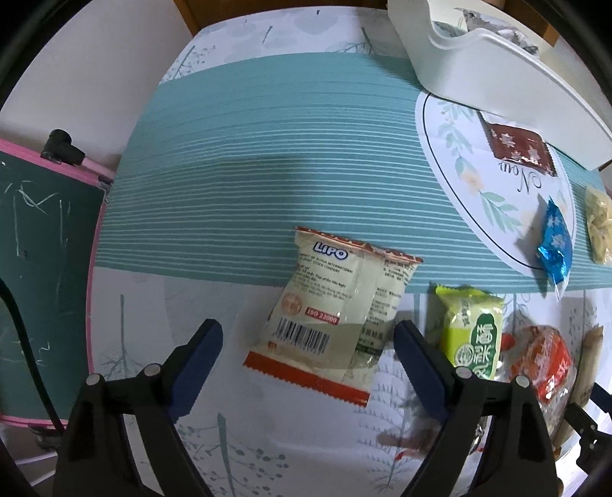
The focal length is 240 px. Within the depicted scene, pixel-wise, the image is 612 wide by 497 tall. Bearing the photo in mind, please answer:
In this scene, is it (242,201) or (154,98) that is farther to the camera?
(154,98)

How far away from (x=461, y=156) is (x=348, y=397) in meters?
0.175

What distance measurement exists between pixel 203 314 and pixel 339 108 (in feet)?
0.560

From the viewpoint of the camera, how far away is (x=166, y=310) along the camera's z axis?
0.134 meters

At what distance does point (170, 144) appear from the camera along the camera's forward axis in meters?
0.161

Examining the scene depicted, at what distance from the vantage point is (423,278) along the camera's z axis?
0.120m

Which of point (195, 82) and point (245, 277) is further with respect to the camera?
point (195, 82)

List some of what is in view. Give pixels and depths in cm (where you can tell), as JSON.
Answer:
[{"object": "smooth white plastic bin", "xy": [493, 73]}, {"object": "crinkly metallic blue foil packet", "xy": [555, 244]}, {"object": "cream glossy plastic LIPO wrapper", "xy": [336, 306], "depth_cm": 11.2}, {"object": "printed teal-and-white cloth tabletop", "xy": [267, 153], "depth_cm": 14.6}]

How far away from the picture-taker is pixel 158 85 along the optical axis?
0.621 feet

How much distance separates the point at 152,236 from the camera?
0.478 feet

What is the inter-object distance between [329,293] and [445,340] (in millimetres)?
69

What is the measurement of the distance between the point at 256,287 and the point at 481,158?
186mm

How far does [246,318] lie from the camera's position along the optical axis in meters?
0.128

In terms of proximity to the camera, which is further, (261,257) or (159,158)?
(159,158)

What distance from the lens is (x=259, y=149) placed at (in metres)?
0.147

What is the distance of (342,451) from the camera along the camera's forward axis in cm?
10.6

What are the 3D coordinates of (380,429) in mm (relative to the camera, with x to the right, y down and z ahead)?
(45, 101, 107)

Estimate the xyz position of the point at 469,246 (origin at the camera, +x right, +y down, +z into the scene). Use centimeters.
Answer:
(10.2, -0.8, 12.0)
